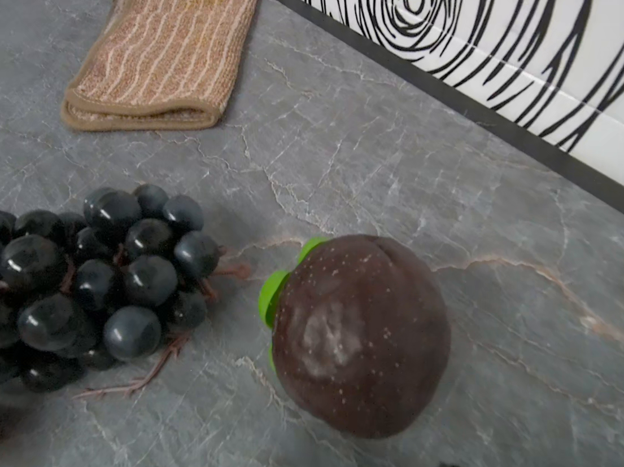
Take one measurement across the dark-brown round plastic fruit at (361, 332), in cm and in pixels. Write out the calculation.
True size ~ 5.5 cm
Endpoints: (284, 284), (440, 381)
Size in the image = sqrt((440 - 284)**2 + (381 - 284)**2) = 184 px
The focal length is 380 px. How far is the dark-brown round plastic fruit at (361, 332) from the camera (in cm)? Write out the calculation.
Depth = focal length * true size / size in the image = 380 * 5.5 / 184 = 11.4 cm
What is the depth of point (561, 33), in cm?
21.3
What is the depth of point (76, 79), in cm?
26.3
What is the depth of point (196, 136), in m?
0.236
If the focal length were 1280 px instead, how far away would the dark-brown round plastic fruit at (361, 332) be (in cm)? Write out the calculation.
Depth = focal length * true size / size in the image = 1280 * 5.5 / 184 = 38.3 cm
